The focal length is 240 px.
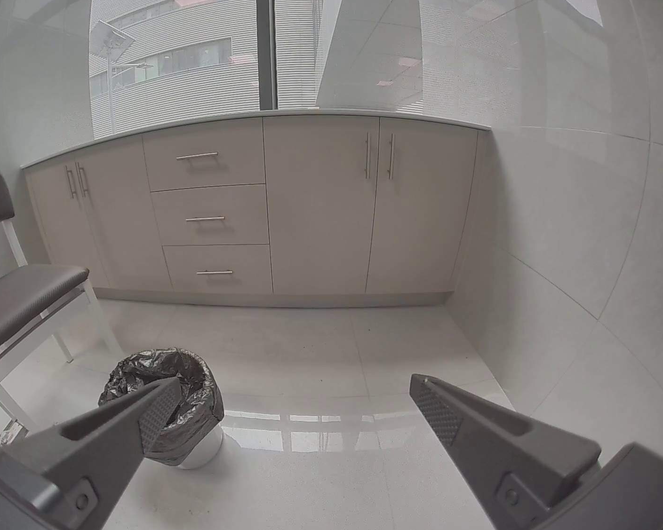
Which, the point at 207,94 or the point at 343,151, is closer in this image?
the point at 343,151

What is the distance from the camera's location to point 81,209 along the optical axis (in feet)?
2.27

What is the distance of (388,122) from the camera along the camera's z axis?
2.339 feet

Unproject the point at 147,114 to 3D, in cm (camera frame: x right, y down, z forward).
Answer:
(-101.9, -87.8, 99.9)

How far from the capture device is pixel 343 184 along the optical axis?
79.6 cm

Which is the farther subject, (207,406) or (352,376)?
(352,376)

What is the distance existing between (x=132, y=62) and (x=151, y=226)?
1.11 metres

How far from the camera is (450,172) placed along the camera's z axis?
0.81 metres

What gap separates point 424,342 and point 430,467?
48.2 centimetres

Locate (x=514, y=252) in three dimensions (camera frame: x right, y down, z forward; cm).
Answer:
(58.6, -3.6, 69.8)

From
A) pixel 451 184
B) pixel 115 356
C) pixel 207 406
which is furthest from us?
pixel 451 184

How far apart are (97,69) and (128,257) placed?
130.5 cm

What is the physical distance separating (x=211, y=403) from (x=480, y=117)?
1195mm

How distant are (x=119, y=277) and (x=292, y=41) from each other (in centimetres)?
141.1

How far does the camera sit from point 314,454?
0.53 m

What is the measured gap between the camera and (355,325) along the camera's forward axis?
99.9cm

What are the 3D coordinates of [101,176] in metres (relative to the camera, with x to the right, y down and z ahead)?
(-0.882, -0.352, 0.655)

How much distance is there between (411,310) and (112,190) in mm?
1378

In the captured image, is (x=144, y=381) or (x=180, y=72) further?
(x=180, y=72)

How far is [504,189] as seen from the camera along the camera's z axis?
28.25 inches

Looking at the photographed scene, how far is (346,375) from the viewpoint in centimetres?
76.8

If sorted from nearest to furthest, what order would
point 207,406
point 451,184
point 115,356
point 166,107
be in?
1. point 207,406
2. point 115,356
3. point 451,184
4. point 166,107

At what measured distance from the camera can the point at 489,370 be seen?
31.09 inches
